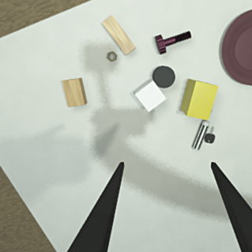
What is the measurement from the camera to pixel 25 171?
541 millimetres

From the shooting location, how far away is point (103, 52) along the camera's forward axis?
0.444 meters

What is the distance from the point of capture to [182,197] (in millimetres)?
541

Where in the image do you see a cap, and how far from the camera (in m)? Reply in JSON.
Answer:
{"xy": [164, 77], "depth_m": 0.421}

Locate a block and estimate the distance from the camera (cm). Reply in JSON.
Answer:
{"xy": [198, 99], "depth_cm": 39.6}

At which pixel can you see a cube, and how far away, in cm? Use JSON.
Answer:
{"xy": [150, 96], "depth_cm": 41.9}

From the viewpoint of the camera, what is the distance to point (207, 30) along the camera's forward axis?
16.33 inches

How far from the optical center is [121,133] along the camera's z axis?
497 millimetres

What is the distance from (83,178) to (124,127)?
168mm

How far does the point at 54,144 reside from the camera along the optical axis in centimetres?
51.6

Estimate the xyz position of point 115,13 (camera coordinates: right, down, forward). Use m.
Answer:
(-0.019, -0.232, 0.419)

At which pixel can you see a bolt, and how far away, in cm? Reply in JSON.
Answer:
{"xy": [170, 41], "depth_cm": 40.3}

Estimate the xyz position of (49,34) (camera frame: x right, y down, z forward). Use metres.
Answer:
(-0.156, -0.191, 0.441)

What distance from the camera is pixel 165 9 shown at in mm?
409

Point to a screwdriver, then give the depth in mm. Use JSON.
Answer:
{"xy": [201, 134], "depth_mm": 468}

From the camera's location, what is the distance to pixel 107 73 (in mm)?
457

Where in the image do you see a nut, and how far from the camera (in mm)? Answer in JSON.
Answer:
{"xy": [108, 56], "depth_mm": 436}
